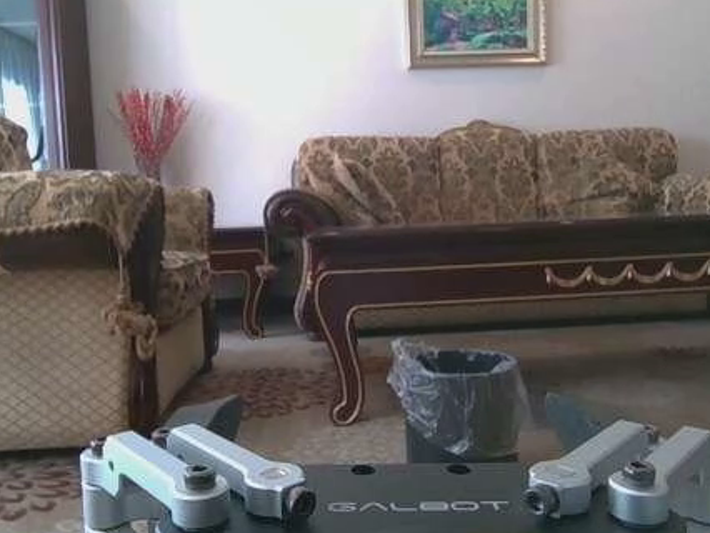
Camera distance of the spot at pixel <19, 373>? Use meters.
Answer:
1.49
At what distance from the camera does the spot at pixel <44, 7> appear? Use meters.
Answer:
3.25
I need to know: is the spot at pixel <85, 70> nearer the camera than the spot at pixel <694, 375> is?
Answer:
no
